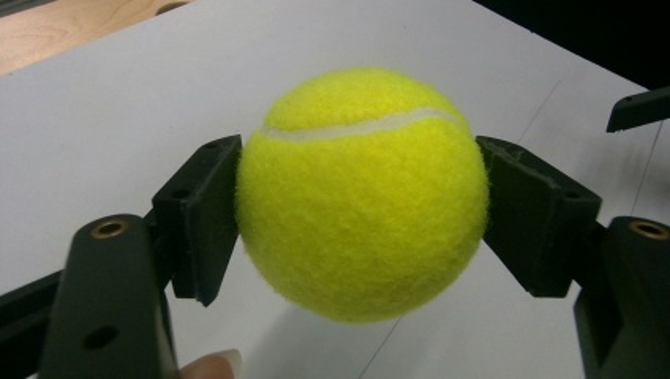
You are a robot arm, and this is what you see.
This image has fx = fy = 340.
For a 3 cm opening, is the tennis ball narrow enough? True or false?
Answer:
false
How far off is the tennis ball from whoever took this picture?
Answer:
7.5 cm
